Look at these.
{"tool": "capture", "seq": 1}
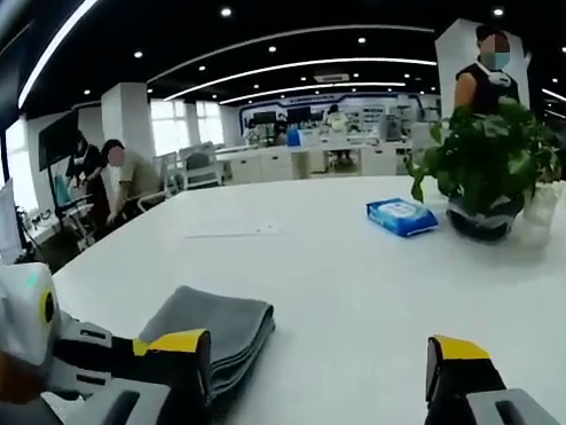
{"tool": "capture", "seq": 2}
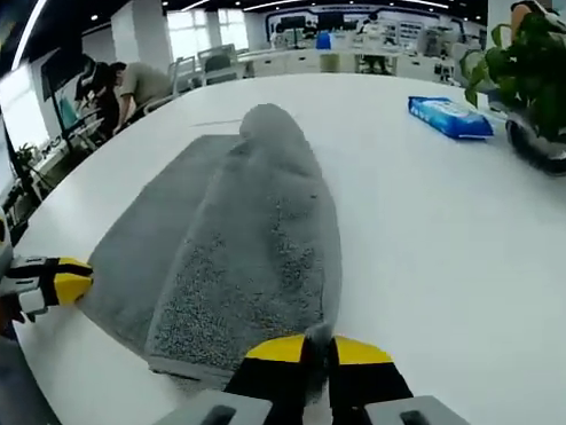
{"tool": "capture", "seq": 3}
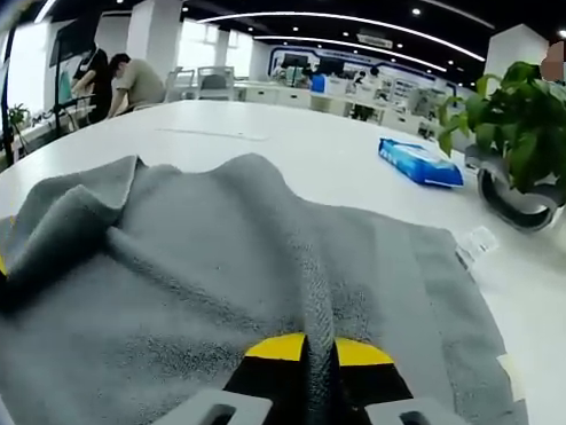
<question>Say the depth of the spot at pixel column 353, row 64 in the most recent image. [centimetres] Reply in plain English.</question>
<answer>That's 516.6 centimeters.</answer>
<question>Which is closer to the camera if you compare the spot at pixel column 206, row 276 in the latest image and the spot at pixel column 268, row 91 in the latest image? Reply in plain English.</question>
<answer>The spot at pixel column 206, row 276 in the latest image, it seems.</answer>
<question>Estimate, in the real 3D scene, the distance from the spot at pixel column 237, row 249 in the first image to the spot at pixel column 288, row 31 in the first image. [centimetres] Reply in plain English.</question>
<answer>I get 376.9 centimeters.</answer>
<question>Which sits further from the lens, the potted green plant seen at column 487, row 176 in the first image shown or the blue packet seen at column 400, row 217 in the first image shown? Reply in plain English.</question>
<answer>The blue packet, I'd say.</answer>
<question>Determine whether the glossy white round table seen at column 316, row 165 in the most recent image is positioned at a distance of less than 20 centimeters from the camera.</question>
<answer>no</answer>
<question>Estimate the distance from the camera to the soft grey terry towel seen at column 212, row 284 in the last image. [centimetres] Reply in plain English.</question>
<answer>Roughly 13.1 centimeters from the viewpoint.</answer>
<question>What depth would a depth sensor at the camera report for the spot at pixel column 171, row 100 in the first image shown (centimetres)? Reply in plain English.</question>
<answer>It's 467.1 centimeters away.</answer>
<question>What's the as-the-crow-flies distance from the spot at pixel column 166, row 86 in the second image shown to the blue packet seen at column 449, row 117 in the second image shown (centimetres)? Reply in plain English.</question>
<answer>About 209.5 centimeters, straight-line.</answer>
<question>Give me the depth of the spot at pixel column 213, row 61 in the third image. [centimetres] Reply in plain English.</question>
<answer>The depth is 465.7 centimeters.</answer>
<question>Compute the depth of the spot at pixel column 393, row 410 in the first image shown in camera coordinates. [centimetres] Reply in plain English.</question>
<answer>Its depth is about 15.1 centimeters.</answer>
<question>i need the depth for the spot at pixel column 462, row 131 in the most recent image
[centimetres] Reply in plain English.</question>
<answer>35.3 centimeters or so.</answer>
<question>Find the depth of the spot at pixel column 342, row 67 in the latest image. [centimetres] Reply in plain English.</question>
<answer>Around 441.3 centimeters.</answer>
